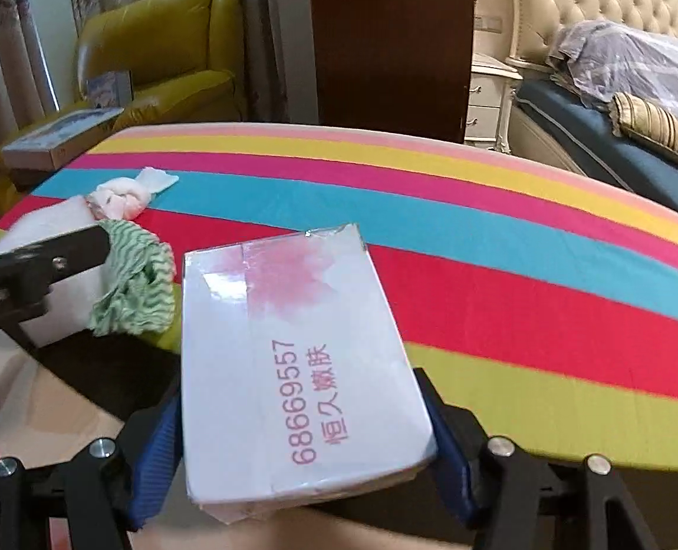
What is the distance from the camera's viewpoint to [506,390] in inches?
5.89

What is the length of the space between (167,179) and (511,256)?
287mm

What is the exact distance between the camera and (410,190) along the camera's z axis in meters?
0.27

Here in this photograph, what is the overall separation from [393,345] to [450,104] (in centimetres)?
60.0

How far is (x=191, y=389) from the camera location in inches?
3.64

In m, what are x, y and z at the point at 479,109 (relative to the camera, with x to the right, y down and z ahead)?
(0.613, -0.701, 1.363)

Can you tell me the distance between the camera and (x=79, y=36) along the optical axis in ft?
3.72

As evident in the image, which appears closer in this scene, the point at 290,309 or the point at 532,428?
the point at 290,309

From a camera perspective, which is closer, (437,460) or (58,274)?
(437,460)

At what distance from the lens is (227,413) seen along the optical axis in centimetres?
8.9

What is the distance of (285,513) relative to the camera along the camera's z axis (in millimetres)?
114

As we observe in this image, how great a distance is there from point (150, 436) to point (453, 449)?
0.07 metres

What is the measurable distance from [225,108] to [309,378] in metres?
1.28

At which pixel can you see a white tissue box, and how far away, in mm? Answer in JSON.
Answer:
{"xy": [298, 363], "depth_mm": 100}

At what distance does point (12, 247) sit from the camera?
13.1cm

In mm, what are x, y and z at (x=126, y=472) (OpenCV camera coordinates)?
(-47, 45, 64)

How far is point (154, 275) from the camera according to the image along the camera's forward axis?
0.572 ft

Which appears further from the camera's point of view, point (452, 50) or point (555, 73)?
point (555, 73)

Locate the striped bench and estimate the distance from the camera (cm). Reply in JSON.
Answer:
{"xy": [569, 321], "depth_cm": 17.6}
